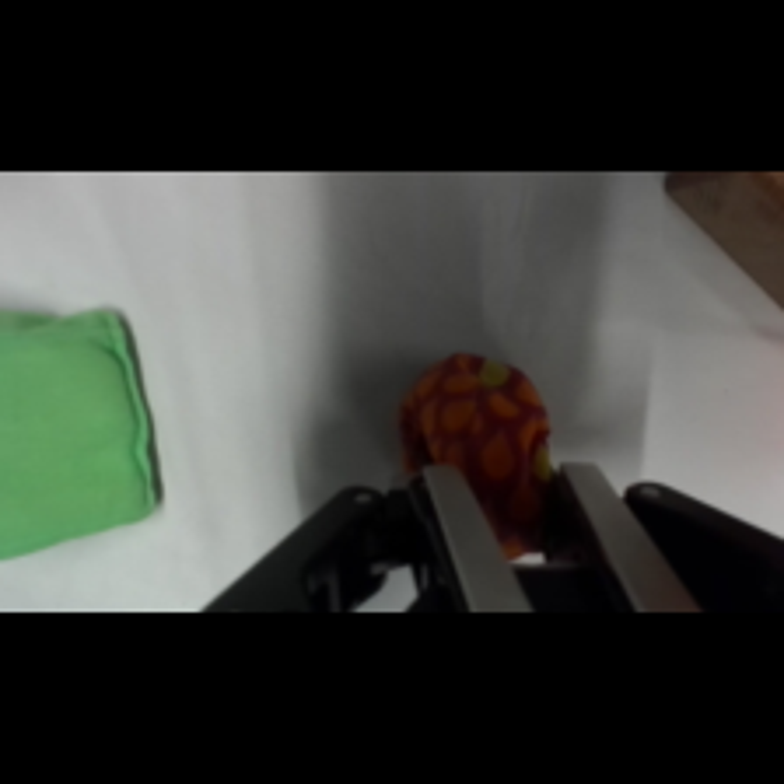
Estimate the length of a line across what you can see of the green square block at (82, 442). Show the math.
Actual span ≈ 8.1 cm
Edges: (82, 313), (82, 533)
Apparent span = 533 - 313 = 220 px
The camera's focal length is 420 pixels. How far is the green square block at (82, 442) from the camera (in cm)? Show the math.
Depth = focal length × actual span / apparent span = 420 × 8.1 / 220 = 15.5 cm
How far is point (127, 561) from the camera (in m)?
0.185
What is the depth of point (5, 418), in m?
0.138
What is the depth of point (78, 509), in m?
0.155
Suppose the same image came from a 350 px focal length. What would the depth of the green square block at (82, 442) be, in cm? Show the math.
Depth = focal length × actual span / apparent span = 350 × 8.1 / 220 = 12.9 cm
